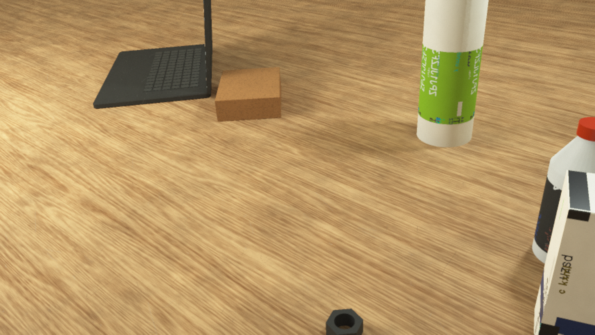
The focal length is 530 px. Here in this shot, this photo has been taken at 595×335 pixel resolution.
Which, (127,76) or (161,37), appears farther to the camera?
(161,37)

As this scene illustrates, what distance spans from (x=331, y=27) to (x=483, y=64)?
1.542ft

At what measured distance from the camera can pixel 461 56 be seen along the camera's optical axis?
0.773 metres

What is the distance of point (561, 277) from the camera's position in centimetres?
44.2

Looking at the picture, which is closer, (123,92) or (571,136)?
(571,136)

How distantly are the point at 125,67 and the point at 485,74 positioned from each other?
0.800 meters

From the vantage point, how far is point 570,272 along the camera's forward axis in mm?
437

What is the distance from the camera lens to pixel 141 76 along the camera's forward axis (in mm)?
1174

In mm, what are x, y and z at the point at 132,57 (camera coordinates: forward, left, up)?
(1297, 401, 267)

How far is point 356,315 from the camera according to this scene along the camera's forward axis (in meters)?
0.526

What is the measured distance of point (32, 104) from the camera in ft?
3.604

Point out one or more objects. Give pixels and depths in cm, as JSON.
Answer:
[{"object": "box", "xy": [249, 94], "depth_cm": 97.2}, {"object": "nut", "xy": [344, 320], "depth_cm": 53.4}, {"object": "laptop", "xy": [160, 74], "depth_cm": 118.0}]

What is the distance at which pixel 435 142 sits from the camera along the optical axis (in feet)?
2.790

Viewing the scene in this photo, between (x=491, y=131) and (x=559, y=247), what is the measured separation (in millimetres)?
488

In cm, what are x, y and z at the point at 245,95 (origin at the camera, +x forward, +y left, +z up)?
(97.0, 9.5, 13.1)

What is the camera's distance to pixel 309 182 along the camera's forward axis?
0.778 m

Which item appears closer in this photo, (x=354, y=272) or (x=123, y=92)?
(x=354, y=272)

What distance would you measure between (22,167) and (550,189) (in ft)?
2.542
